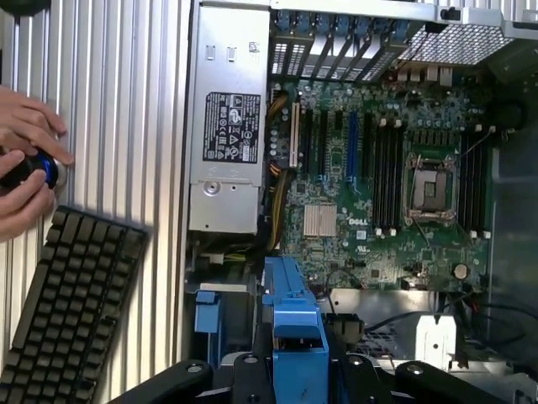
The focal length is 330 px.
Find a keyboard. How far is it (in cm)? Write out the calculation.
Position in the image: (58, 311)
Edges: (26, 301), (116, 332)
Apparent size = √((116 − 26)² + (332 − 301)²) = 95 px
True size ≈ 12.3 cm
Depth = focal length × true size / apparent size = 330 × 12.3 / 95 = 42.7 cm
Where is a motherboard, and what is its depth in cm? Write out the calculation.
Position in the image: (379, 169)
Edges: (380, 84), (380, 289)
Apparent size = 289 − 84 = 205 px
True size ≈ 28.9 cm
Depth = focal length × true size / apparent size = 330 × 28.9 / 205 = 46.5 cm
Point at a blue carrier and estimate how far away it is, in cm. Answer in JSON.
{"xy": [295, 336], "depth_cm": 12.6}
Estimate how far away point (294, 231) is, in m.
0.459
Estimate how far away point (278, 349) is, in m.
0.121
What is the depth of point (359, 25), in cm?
33.0
